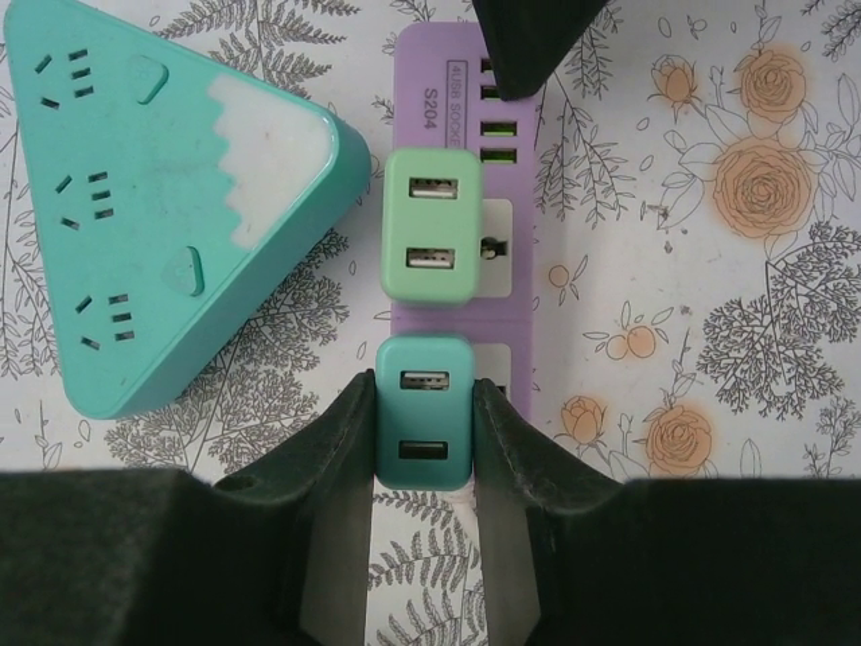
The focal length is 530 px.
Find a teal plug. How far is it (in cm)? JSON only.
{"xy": [425, 442], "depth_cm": 13.7}
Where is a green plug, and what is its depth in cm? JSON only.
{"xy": [431, 246], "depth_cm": 13.5}
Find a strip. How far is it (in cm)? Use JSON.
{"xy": [511, 318], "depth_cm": 17.5}
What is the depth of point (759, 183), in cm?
21.1
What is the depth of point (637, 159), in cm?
21.1
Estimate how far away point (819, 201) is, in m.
0.21
